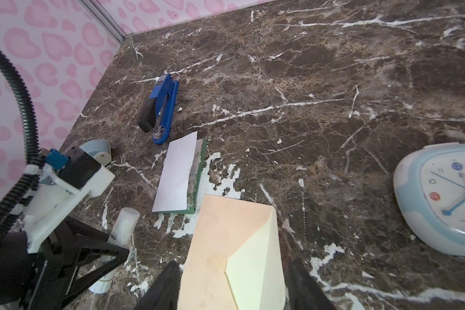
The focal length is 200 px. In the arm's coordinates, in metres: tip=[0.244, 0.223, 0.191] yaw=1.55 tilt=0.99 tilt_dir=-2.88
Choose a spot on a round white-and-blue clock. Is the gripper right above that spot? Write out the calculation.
Round white-and-blue clock: at (458, 183)
Going straight down, the gripper lands at: (290, 249)
Gap right in the image ≈ 0.167 m
Gap up in the image ≈ 0.051 m
Image right, in the arm's axes = (cos(yaw), sin(yaw)) = (cos(1.55), sin(1.55)) = (0.021, 1.000)
Image up, in the arm's axes = (-sin(yaw), cos(yaw)) = (-1.000, 0.021)
Move = gap right × image right + gap up × image up = 0.167 × (0.021, 1.000) + 0.051 × (-1.000, 0.021) = (-0.047, 0.168) m
Target = tip + move = (0.244, 0.223) + (-0.047, 0.168) = (0.197, 0.391) m
Length of the move = √((-0.047)² + 0.168²) = 0.174 m
Lined up (within 0.02 m)? 0.174 ≥ 0.02, so no
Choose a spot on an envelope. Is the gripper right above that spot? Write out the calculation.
Envelope: at (232, 277)
Going straight down, the gripper lands at: (290, 249)
Gap right in the image ≈ -0.074 m
Gap up in the image ≈ -0.029 m
Image right, in the arm's axes = (cos(yaw), sin(yaw)) = (cos(1.55), sin(1.55)) = (0.021, 1.000)
Image up, in the arm's axes = (-sin(yaw), cos(yaw)) = (-1.000, 0.021)
Move = gap right × image right + gap up × image up = -0.074 × (0.021, 1.000) + (-0.029) × (-1.000, 0.021) = (0.027, -0.075) m
Target = tip + move = (0.244, 0.223) + (0.027, -0.075) = (0.271, 0.148) m
Length of the move = √(0.027² + (-0.075)²) = 0.080 m
Lined up (within 0.02 m)? 0.080 ≥ 0.02, so no
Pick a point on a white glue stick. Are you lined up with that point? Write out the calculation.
White glue stick: at (128, 218)
Going straight down, the gripper lands at: (290, 249)
Gap right in the image ≈ -0.198 m
Gap up in the image ≈ 0.038 m
Image right, in the arm's axes = (cos(yaw), sin(yaw)) = (cos(1.55), sin(1.55)) = (0.021, 1.000)
Image up, in the arm's axes = (-sin(yaw), cos(yaw)) = (-1.000, 0.021)
Move = gap right × image right + gap up × image up = -0.198 × (0.021, 1.000) + 0.038 × (-1.000, 0.021) = (-0.042, -0.197) m
Target = tip + move = (0.244, 0.223) + (-0.042, -0.197) = (0.202, 0.026) m
Length of the move = √((-0.042)² + (-0.197)²) = 0.201 m
Lined up (within 0.02 m)? 0.201 ≥ 0.02, so no
